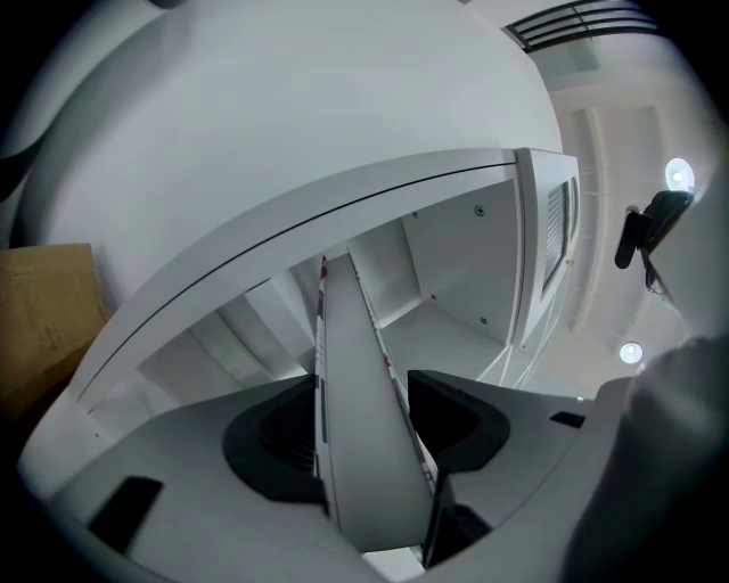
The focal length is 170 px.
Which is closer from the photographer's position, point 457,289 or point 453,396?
point 453,396

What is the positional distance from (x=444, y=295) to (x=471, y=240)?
14.0 centimetres

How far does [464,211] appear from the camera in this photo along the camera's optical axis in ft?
0.66

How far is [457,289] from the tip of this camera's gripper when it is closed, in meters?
0.25

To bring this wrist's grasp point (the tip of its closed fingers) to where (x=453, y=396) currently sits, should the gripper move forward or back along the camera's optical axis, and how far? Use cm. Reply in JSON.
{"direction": "back", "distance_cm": 5.4}

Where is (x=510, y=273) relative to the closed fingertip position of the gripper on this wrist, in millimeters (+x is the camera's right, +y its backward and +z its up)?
(178, -74, 75)

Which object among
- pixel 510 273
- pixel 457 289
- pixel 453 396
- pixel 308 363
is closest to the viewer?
pixel 453 396

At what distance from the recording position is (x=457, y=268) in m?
0.27

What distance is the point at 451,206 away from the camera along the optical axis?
0.703 ft

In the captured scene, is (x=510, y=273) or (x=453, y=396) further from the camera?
(x=510, y=273)

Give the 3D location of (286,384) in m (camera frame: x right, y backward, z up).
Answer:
(-0.037, -0.070, -0.044)

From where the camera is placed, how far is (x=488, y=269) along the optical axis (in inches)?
8.41

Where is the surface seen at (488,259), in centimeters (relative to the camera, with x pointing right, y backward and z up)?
(16.7, -20.6, 4.4)

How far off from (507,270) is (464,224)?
85 mm

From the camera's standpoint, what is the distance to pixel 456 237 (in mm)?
237

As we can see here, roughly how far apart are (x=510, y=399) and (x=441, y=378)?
32mm

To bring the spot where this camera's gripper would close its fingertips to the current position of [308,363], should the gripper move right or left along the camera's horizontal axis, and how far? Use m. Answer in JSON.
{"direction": "left", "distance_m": 0.045}

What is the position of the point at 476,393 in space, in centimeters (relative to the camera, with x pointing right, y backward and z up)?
(4.3, -5.4, -4.0)

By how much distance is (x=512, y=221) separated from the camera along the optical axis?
15.0 centimetres

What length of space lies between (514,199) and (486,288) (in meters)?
0.14

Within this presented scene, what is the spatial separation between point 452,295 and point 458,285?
3.2 centimetres

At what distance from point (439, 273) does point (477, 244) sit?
0.11 meters

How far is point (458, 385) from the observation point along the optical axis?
6.3 centimetres

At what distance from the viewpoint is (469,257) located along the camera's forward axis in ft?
0.77

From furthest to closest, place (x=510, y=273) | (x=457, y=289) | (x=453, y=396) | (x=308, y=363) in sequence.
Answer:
(x=457, y=289) > (x=510, y=273) > (x=308, y=363) > (x=453, y=396)

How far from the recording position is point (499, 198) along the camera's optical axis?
0.15m
